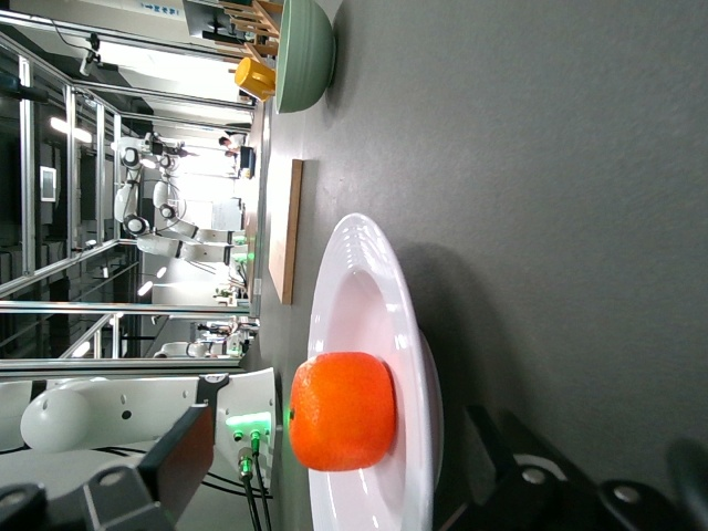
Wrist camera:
the orange aperture needed:
5.8 cm
greater camera distance (the plate located at 362,309, the orange):
the plate
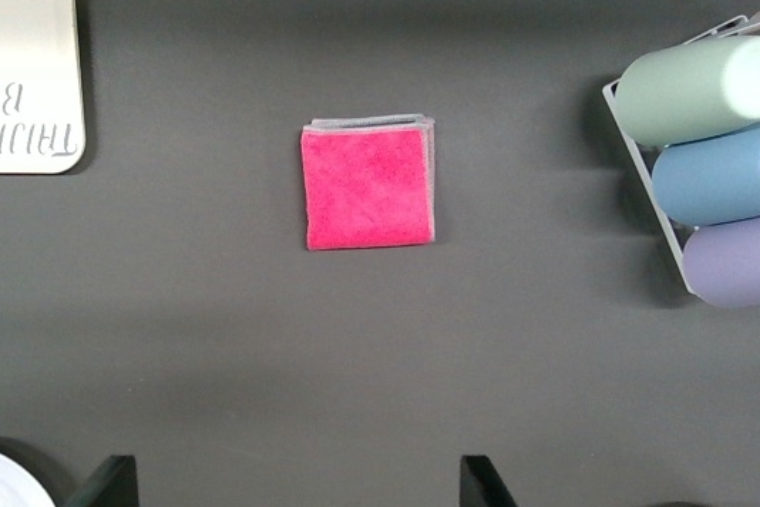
the pink cloth aperture needed:
11.9 cm
